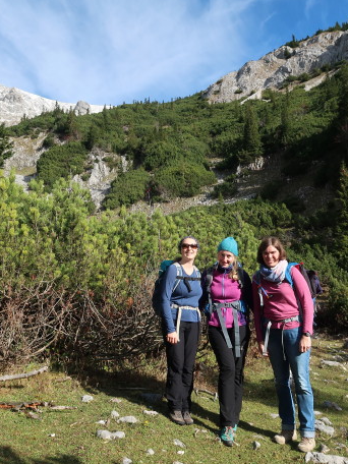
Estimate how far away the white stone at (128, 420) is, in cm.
366.0
